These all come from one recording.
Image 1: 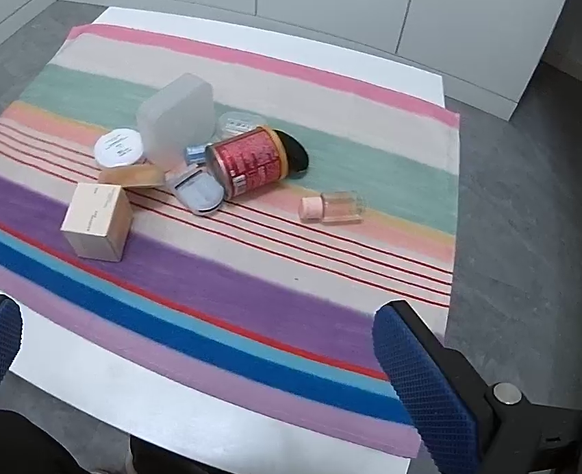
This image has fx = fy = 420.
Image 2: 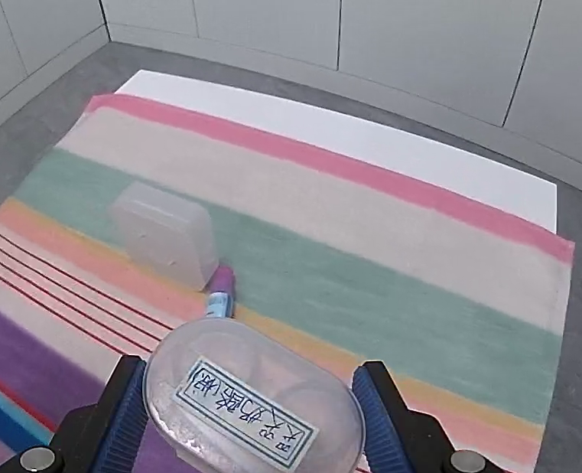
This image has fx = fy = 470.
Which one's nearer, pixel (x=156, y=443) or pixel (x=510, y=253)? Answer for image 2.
pixel (x=156, y=443)
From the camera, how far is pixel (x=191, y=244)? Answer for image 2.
32.9cm
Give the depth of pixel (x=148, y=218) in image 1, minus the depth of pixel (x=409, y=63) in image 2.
-72.8cm
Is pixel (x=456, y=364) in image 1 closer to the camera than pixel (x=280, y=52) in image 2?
yes
